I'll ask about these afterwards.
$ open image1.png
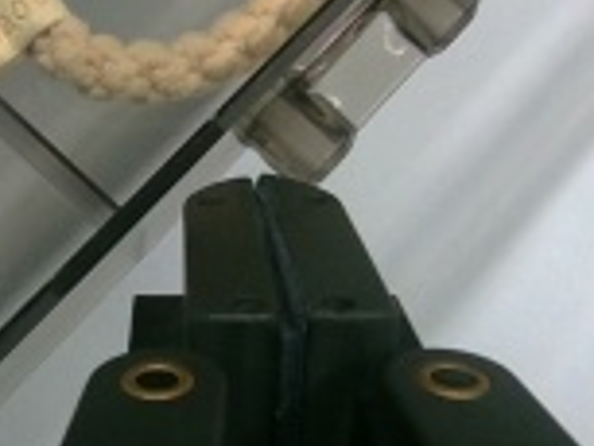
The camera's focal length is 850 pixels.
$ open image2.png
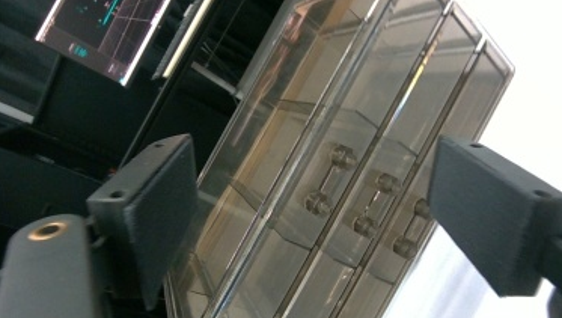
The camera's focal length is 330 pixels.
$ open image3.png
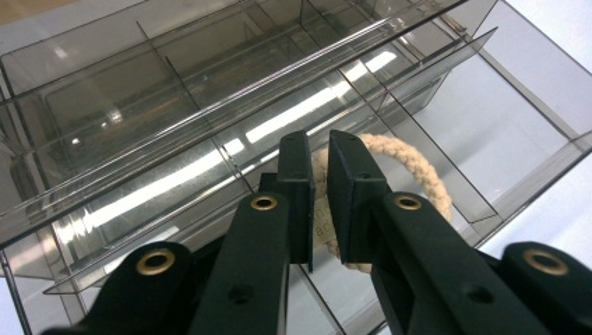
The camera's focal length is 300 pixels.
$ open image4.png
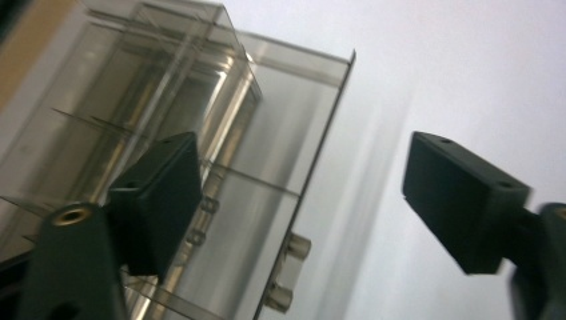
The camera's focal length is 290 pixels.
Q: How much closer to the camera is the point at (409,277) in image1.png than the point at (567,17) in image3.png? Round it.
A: 4 inches
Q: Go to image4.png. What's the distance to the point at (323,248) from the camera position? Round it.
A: 8 inches
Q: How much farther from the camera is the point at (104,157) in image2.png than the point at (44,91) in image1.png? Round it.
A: 47 inches
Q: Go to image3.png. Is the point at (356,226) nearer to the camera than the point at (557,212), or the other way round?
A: the point at (356,226)
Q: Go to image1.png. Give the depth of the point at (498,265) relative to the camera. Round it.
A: 8 inches
